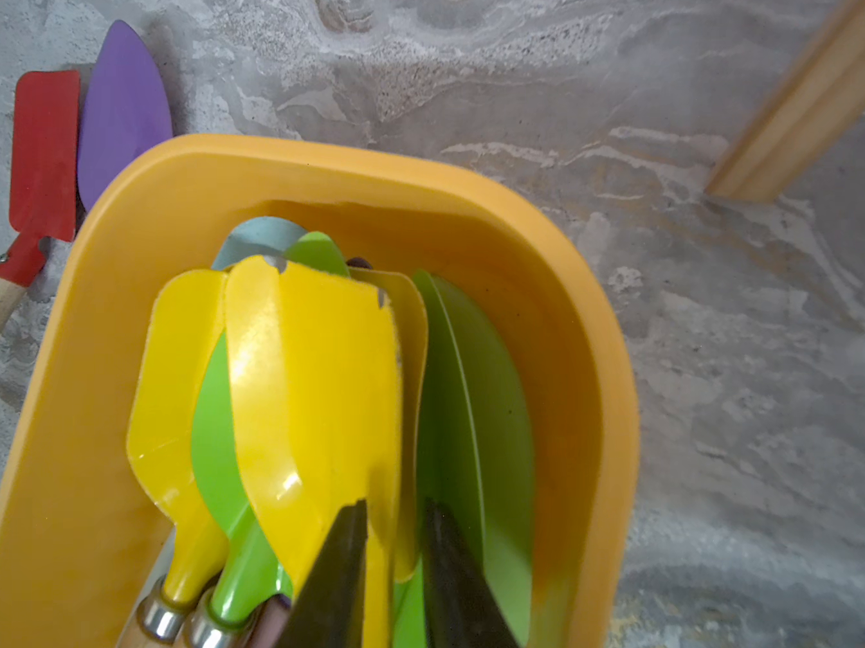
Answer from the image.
If the gripper and the red shovel were listed in the camera's left-to-right order, would the red shovel come last?
no
Bucketing x into two bins where bin 0 is the right half, which does the purple blade fall in, column 1 or column 0?
column 1
